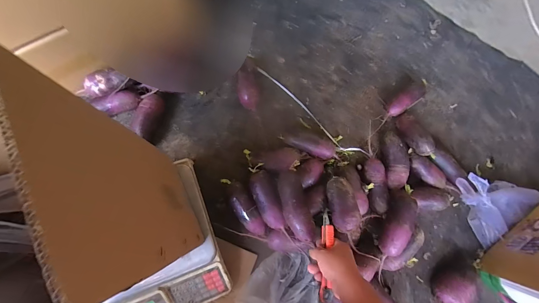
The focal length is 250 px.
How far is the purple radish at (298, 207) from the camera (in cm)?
59.5
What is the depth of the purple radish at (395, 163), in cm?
70.8
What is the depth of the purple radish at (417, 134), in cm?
69.5
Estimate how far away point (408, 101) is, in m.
0.73
